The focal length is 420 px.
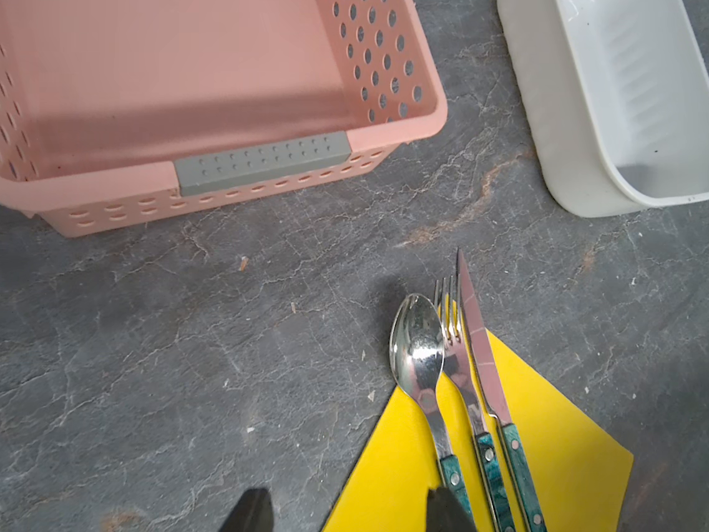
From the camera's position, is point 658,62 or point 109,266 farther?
point 658,62

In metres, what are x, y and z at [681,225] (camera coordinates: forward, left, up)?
(0.428, -0.330, 0.038)

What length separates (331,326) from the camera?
267 mm

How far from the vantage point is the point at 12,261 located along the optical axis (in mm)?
211

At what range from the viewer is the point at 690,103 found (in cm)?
38.2

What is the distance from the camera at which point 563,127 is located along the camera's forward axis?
330 millimetres

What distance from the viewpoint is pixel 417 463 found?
0.873ft

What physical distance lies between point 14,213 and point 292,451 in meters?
0.192

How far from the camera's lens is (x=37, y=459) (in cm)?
19.7

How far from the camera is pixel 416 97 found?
243mm

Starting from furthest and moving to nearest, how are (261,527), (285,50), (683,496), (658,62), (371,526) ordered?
(658,62) → (683,496) → (285,50) → (371,526) → (261,527)

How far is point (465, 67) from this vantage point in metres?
0.360

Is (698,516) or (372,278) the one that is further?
(698,516)

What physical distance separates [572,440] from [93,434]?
320 millimetres

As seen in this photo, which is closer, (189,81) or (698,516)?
(189,81)

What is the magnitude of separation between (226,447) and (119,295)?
0.098 m

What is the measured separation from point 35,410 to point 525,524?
0.989 feet

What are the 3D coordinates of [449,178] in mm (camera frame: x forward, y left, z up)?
(328, -74, 64)

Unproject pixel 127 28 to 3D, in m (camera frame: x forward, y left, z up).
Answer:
(0.254, 0.139, 0.135)

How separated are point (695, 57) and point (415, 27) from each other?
1.004 feet

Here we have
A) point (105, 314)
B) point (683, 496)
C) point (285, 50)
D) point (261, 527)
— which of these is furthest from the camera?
point (683, 496)

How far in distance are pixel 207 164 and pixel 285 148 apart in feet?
0.115

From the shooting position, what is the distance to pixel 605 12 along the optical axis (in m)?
0.430
